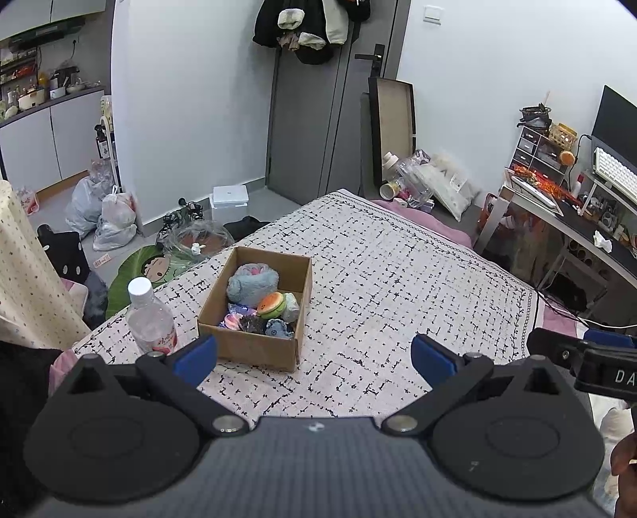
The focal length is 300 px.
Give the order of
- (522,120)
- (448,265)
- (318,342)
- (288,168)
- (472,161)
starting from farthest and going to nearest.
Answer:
(288,168) > (472,161) > (522,120) > (448,265) > (318,342)

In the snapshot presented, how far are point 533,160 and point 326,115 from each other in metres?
1.056

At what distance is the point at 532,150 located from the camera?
0.788 metres

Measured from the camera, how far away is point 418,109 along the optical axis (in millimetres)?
1137

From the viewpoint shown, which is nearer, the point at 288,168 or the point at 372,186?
the point at 372,186

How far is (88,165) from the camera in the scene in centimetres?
177.9

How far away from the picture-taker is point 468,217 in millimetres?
1049

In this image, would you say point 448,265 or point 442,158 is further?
point 442,158

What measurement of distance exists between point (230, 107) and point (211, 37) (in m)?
0.437

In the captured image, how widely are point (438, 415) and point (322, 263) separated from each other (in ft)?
2.063

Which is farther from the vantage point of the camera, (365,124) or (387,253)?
(365,124)

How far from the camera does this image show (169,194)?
1.418 meters

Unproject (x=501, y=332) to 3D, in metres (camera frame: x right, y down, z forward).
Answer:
(0.421, 0.151, 0.562)

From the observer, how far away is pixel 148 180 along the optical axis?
1288 millimetres

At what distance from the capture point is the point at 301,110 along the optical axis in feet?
4.995

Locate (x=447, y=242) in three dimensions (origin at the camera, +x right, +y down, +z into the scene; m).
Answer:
(0.389, -0.067, 0.810)

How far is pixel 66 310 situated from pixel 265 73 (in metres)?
1.581

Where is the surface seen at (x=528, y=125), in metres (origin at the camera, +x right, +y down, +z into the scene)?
(0.776, -0.510, 0.781)

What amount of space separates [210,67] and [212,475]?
163.8 centimetres

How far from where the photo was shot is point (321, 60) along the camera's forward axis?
1241 millimetres

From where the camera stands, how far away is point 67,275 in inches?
35.32

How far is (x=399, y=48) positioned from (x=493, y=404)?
4.714 ft

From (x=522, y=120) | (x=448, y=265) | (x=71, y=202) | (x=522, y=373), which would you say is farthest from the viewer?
(x=71, y=202)
